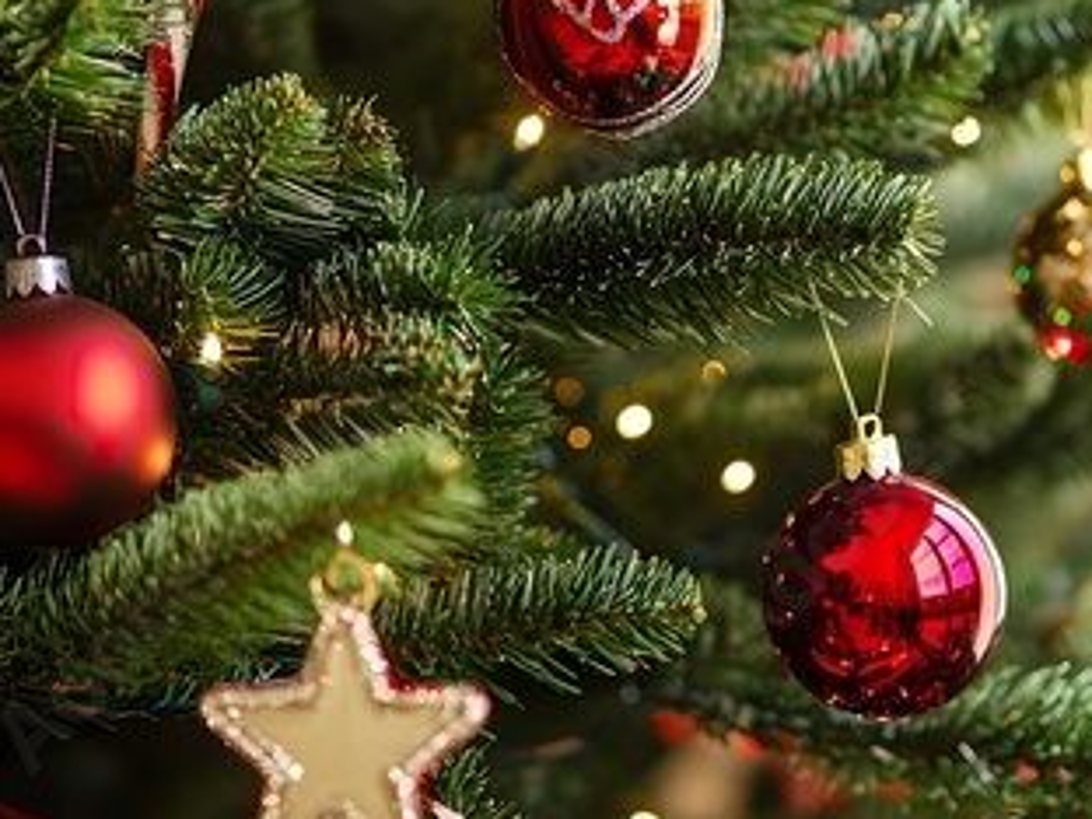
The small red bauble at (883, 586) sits 32.4 in from the camera.
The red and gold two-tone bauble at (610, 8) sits 32.2 in from the camera.
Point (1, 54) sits 30.0 in from the camera.
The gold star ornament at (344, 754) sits 29.8 in from the camera.
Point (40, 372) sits 29.8 in from the camera.
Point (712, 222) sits 32.6 in from the camera.
